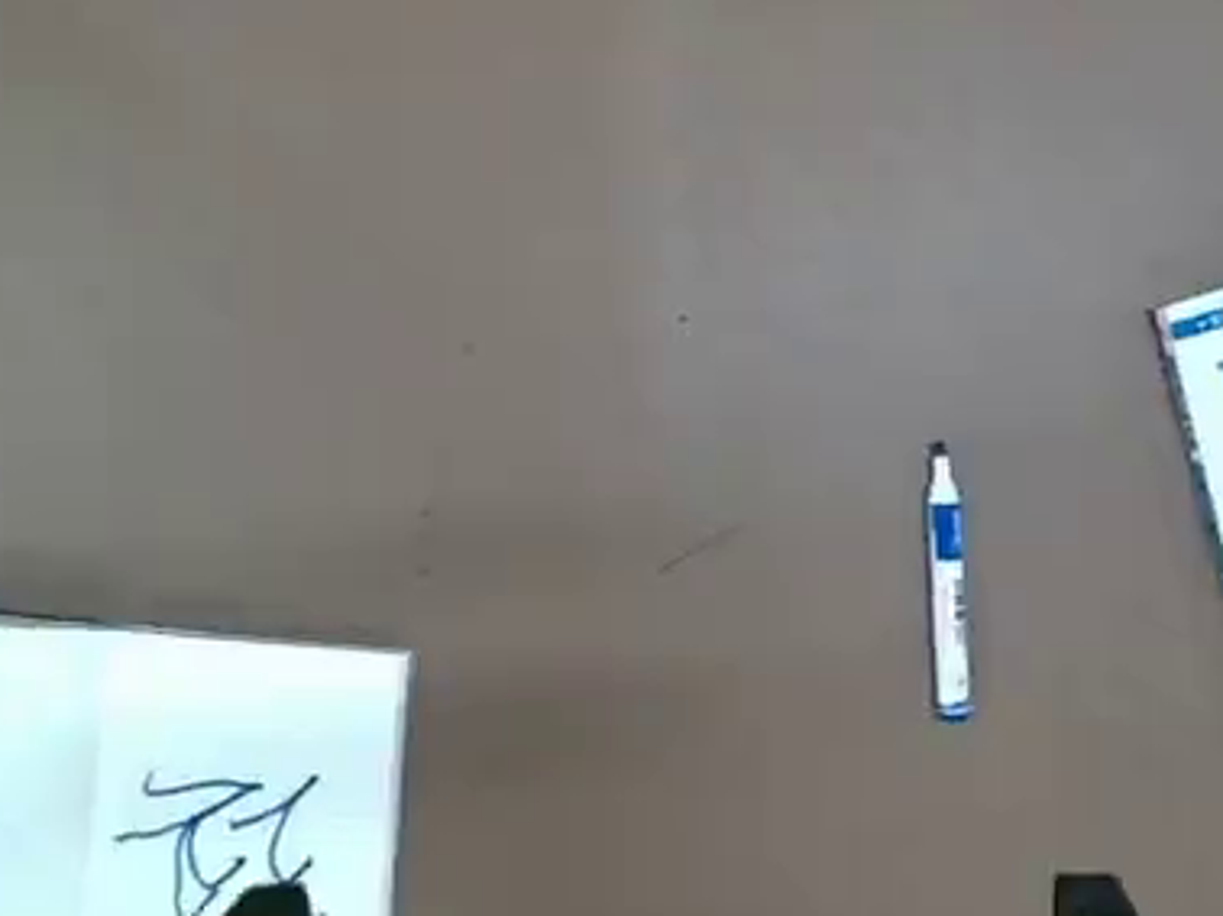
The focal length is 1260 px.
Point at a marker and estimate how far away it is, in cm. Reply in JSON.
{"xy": [952, 587], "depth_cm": 61.5}
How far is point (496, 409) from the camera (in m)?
0.610
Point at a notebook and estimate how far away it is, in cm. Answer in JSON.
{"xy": [85, 833], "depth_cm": 60.4}
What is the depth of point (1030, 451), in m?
0.619
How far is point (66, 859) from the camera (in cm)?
60.4
